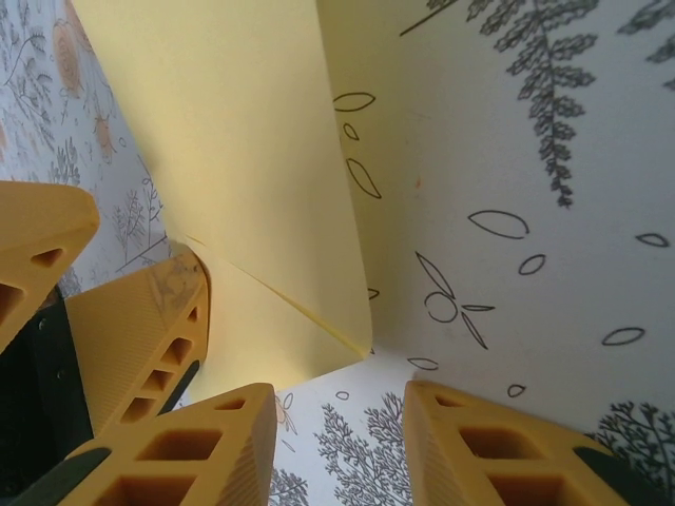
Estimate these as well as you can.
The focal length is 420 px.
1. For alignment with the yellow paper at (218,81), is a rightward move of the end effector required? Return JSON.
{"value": false}
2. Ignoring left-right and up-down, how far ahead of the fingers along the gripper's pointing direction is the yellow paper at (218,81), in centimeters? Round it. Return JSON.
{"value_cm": 4}
